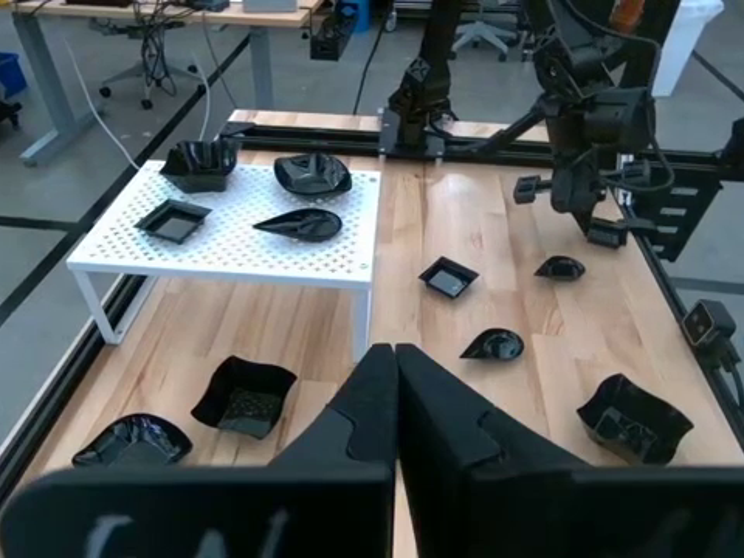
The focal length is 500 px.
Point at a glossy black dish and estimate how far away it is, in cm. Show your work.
Location: (310, 225)
Edge pixels: (256, 224), (341, 224)
Size in pixels = 341 - 256 = 85 px
True size ≈ 9.2 cm
Depth = focal length · true size / size in pixels = 500 · 9.2 / 85 = 54.1 cm
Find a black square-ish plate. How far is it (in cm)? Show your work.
Location: (242, 403)
Edge pixels: (210, 381), (280, 411)
Size in pixels = √((280 - 210)² + (411 - 381)²) = 76 px
True size ≈ 8.1 cm
Depth = focal length · true size / size in pixels = 500 · 8.1 / 76 = 53.3 cm
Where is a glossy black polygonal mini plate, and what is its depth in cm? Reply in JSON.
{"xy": [634, 423], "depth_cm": 50.6}
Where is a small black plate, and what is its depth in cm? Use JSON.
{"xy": [169, 223], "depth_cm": 54.9}
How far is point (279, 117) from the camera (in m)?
1.073
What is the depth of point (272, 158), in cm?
96.1
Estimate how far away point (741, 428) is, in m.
0.534
